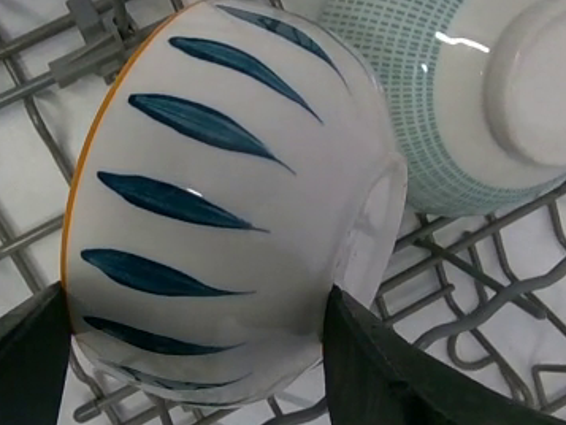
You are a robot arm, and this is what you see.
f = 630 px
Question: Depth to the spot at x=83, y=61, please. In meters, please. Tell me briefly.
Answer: The camera is 0.192 metres from the spot at x=83, y=61.

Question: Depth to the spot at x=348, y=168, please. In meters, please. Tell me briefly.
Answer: The camera is 0.136 metres from the spot at x=348, y=168.

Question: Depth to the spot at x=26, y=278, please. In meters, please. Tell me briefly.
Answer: The camera is 0.210 metres from the spot at x=26, y=278.

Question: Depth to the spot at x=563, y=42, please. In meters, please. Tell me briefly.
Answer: The camera is 0.181 metres from the spot at x=563, y=42.

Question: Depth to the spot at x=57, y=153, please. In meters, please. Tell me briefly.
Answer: The camera is 0.203 metres from the spot at x=57, y=153.

